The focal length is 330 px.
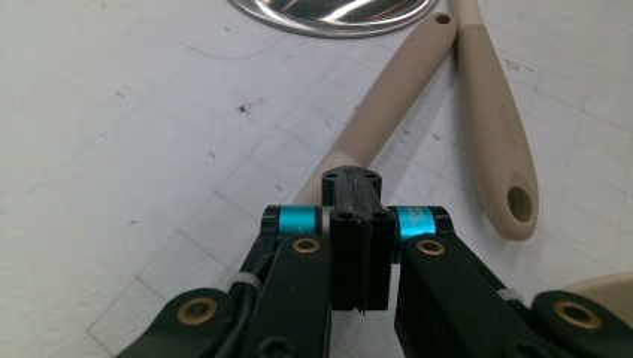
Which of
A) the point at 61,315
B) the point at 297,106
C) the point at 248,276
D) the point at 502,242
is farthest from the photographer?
the point at 297,106

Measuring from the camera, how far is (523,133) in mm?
133

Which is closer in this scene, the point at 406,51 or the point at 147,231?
the point at 147,231

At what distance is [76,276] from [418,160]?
0.136 meters

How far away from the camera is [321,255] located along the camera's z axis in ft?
0.205

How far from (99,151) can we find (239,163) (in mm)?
59

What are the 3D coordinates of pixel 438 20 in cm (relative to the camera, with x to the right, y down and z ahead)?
(6.7, -8.7, 17.7)

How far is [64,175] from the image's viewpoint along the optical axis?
5.02 inches

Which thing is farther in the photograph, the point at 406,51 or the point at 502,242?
the point at 406,51

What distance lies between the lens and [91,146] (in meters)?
0.135

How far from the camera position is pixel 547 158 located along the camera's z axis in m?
0.146

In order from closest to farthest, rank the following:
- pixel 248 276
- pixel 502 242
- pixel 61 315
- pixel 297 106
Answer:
pixel 248 276, pixel 61 315, pixel 502 242, pixel 297 106

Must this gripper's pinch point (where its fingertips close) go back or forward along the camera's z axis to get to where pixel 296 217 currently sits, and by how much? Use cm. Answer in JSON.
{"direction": "back", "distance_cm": 4.0}

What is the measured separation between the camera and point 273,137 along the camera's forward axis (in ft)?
0.467

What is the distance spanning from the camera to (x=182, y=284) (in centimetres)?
11.0

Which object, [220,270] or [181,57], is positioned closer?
[220,270]

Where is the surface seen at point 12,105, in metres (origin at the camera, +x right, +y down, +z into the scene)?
(-0.135, -0.033, 0.143)

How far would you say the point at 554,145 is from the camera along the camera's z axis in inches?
5.91

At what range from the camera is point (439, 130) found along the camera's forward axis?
15.0cm

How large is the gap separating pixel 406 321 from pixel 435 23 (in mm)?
158

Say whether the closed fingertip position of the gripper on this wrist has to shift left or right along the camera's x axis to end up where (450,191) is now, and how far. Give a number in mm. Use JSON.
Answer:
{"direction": "right", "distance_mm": 46}

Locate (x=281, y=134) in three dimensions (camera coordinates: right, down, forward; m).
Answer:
(-0.016, -0.019, 0.143)

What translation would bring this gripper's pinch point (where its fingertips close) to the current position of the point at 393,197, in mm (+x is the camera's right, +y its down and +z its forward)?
(21, 0, 18)

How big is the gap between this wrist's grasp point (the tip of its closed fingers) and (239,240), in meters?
0.041

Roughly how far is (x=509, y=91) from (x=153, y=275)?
0.542 feet

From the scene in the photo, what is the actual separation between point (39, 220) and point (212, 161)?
6.5 cm

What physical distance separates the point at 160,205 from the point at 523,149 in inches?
5.62
